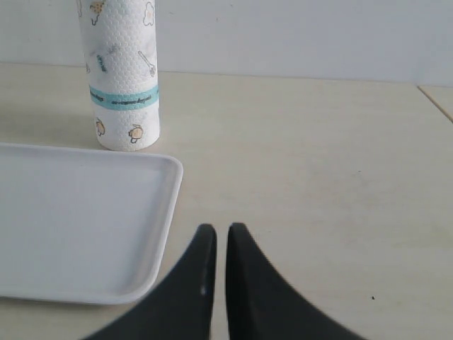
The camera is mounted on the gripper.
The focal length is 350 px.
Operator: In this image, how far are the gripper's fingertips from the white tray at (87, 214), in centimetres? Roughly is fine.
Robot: Approx. 27 centimetres
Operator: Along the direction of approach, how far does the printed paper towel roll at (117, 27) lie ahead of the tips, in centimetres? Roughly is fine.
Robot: Approx. 29 centimetres
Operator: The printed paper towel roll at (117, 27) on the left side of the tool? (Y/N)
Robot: Y
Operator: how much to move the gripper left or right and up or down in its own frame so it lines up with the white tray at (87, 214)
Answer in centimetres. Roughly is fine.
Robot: Left: 14 centimetres / down: 11 centimetres
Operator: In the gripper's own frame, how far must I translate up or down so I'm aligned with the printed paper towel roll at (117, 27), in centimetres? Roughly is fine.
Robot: Up: 7 centimetres
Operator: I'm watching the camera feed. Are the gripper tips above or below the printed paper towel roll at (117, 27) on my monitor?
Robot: Below
